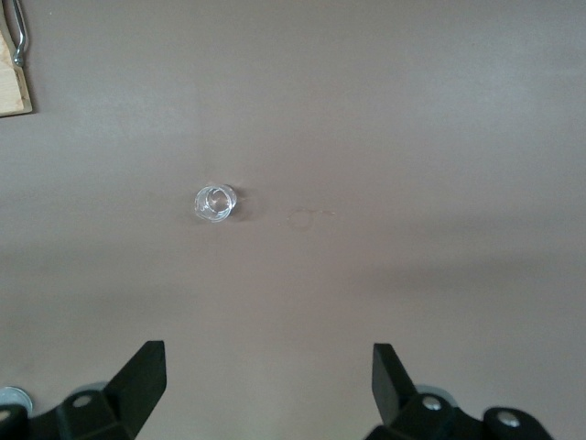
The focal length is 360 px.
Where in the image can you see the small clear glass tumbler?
[214, 202]

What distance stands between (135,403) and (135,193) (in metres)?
0.459

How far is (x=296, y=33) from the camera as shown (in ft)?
1.576

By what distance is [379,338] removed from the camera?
567 mm

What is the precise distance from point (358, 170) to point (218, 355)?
0.371m

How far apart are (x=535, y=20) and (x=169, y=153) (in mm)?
535

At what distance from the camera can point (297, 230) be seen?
1.754 feet

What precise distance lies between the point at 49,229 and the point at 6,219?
67mm

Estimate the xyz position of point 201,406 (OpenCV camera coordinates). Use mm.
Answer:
(-159, 314, 598)

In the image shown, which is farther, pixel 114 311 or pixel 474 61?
pixel 114 311

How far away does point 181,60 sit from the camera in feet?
1.606

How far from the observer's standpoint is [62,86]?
49.9cm

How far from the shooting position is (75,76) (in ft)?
1.627

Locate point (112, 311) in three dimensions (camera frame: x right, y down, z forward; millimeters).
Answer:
(-294, 144, 566)

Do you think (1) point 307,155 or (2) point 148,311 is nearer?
(1) point 307,155

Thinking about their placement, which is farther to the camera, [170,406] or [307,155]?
[170,406]

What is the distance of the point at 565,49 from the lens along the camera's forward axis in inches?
18.86

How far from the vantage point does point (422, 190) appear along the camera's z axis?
520mm
